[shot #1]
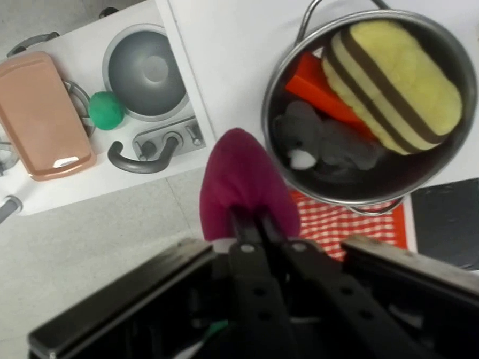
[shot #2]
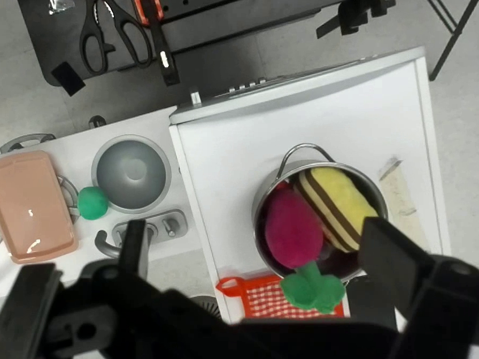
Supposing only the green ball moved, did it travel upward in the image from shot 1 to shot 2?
No.
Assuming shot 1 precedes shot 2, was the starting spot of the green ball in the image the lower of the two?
No.
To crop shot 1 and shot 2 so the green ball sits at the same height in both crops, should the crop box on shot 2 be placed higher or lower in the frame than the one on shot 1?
Lower.
